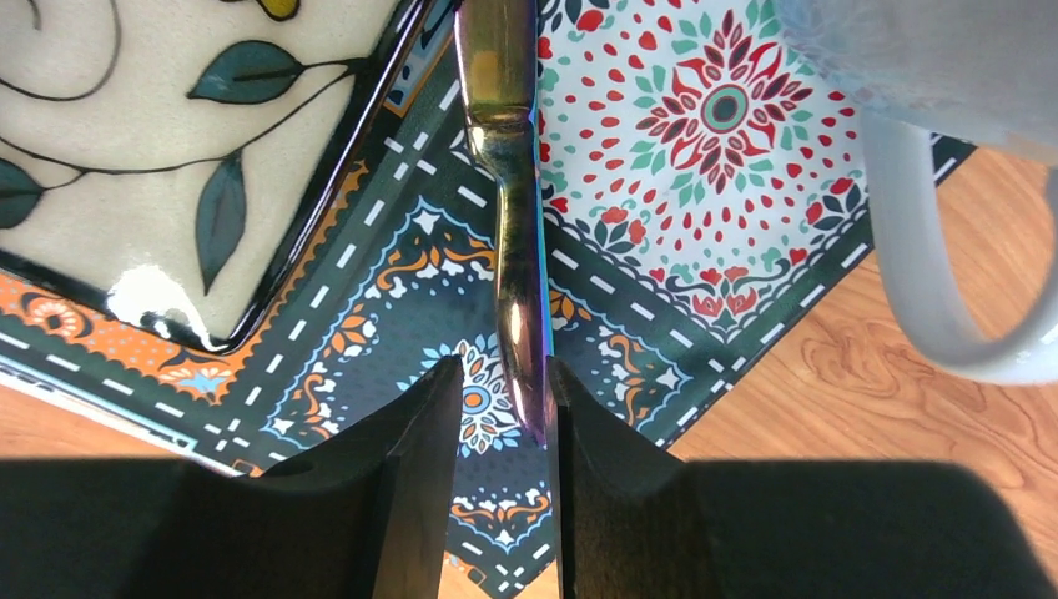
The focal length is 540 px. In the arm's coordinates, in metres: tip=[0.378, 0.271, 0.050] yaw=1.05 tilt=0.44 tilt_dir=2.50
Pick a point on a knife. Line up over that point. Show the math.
Knife: at (487, 31)
Where the gripper would land: (502, 353)
Offset right in the image ≈ -0.002 m
Offset up in the image ≈ 0.083 m
Image right, in the arm's axes = (cos(yaw), sin(yaw)) = (cos(1.05), sin(1.05)) = (0.498, 0.867)
Image up, in the arm's axes = (-sin(yaw), cos(yaw)) = (-0.867, 0.498)
Move = offset right × image right + offset up × image up = -0.002 × (0.498, 0.867) + 0.083 × (-0.867, 0.498) = (-0.073, 0.040) m
New position = tip + move = (0.378, 0.271) + (-0.073, 0.040) = (0.305, 0.311) m
Distance to move = √((-0.073)² + 0.040²) = 0.083 m
Lined up to begin with (within 0.02 m)? 0.083 ≥ 0.02, so no
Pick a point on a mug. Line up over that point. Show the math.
Mug: at (942, 63)
Where the gripper would land: (502, 353)
Offset right in the image ≈ 0.069 m
Offset up in the image ≈ 0.078 m
Image right, in the arm's axes = (cos(yaw), sin(yaw)) = (cos(1.05), sin(1.05)) = (0.498, 0.867)
Image up, in the arm's axes = (-sin(yaw), cos(yaw)) = (-0.867, 0.498)
Move = offset right × image right + offset up × image up = 0.069 × (0.498, 0.867) + 0.078 × (-0.867, 0.498) = (-0.033, 0.099) m
New position = tip + move = (0.378, 0.271) + (-0.033, 0.099) = (0.345, 0.370) m
Distance to move = √((-0.033)² + 0.099²) = 0.104 m
Lined up to begin with (within 0.02 m)? 0.104 ≥ 0.02, so no
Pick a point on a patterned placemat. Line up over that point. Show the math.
Patterned placemat: at (706, 194)
Where the gripper would land: (502, 353)
Offset right in the image ≈ 0.059 m
Offset up in the image ≈ 0.042 m
Image right, in the arm's axes = (cos(yaw), sin(yaw)) = (cos(1.05), sin(1.05)) = (0.498, 0.867)
Image up, in the arm's axes = (-sin(yaw), cos(yaw)) = (-0.867, 0.498)
Move = offset right × image right + offset up × image up = 0.059 × (0.498, 0.867) + 0.042 × (-0.867, 0.498) = (-0.007, 0.072) m
New position = tip + move = (0.378, 0.271) + (-0.007, 0.072) = (0.371, 0.343) m
Distance to move = √((-0.007)² + 0.072²) = 0.072 m
Lined up to begin with (within 0.02 m)? 0.072 ≥ 0.02, so no
